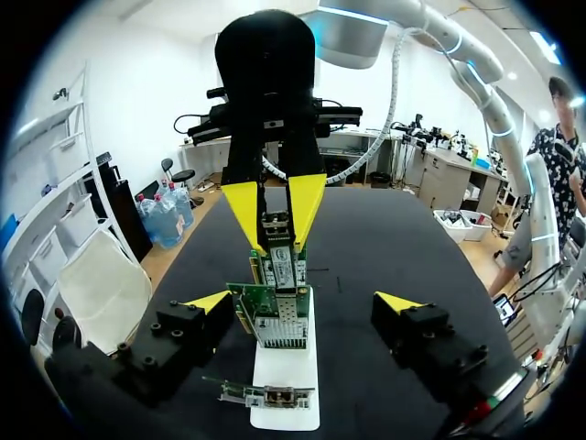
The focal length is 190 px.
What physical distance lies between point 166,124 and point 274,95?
8.811 feet

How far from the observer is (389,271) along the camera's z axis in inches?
13.37

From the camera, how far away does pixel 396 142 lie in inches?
86.77

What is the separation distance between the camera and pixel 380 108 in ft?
7.553

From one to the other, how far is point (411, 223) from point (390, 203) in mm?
114

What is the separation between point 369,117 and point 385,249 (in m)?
2.711

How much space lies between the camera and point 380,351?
0.212m

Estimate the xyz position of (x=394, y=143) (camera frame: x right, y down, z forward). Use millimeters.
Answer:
(1244, -1087, 2223)

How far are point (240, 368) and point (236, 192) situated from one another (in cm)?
22.6

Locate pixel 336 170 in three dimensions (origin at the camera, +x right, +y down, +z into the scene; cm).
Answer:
(46.4, -71.3, 248.8)

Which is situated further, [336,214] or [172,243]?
[172,243]

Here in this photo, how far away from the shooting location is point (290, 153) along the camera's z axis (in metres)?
0.136

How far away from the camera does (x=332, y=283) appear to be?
323 millimetres

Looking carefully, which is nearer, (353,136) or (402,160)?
(402,160)

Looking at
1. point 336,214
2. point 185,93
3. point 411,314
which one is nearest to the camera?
point 411,314

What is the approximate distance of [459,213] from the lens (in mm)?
1552

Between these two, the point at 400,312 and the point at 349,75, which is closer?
the point at 400,312

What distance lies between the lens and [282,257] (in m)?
0.121

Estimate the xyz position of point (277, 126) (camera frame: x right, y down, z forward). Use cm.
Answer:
(-2.0, -8.2, 14.7)

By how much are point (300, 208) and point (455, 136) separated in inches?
123.56

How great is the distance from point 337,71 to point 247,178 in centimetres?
297.3

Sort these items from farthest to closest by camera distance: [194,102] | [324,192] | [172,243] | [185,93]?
[194,102], [185,93], [172,243], [324,192]

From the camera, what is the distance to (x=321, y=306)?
284 mm
